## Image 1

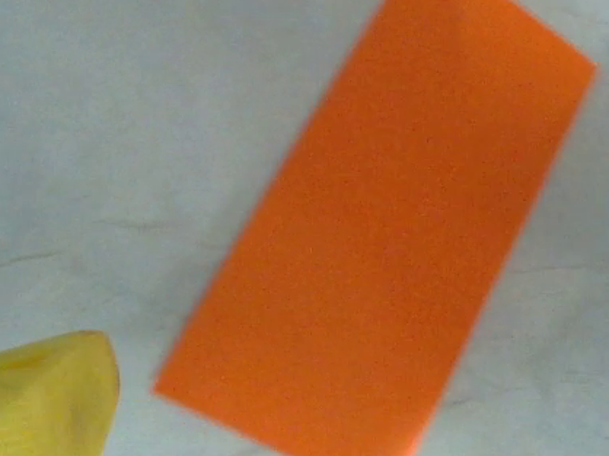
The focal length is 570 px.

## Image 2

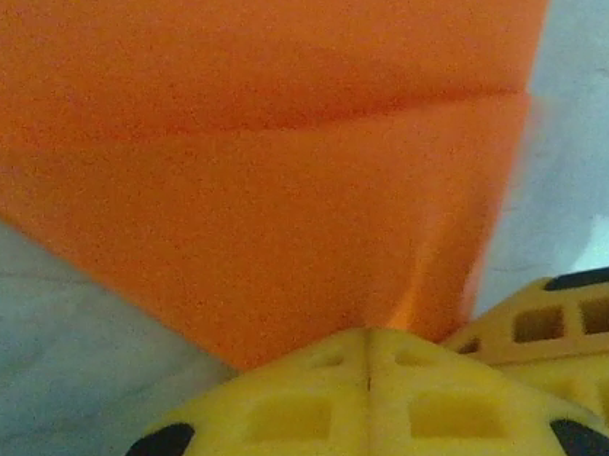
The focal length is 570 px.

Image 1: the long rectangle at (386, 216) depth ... 22 centimetres.
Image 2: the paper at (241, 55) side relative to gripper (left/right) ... Left.
